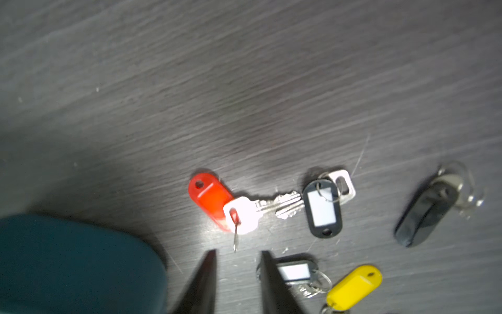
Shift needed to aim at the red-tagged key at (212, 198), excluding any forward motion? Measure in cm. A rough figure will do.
2 centimeters to the left and 1 centimeter up.
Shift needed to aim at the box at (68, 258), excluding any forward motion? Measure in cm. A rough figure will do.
11 centimeters to the left and 1 centimeter down.
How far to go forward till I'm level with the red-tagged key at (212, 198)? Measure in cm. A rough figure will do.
4 centimeters.
